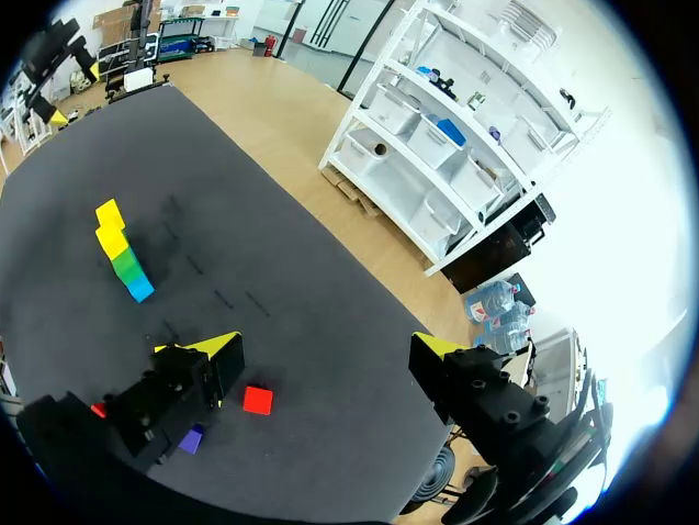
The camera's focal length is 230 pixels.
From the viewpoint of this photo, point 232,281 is 0.3 meters away.
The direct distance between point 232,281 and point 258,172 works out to 0.2 meters.
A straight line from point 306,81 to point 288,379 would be 3.4 meters long.
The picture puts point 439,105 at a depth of 1.2 meters.
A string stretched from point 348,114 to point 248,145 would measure 0.7 meters.
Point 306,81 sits 2.4 meters from the camera.
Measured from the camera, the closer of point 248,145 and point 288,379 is point 288,379.
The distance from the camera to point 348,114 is 1.2 meters.
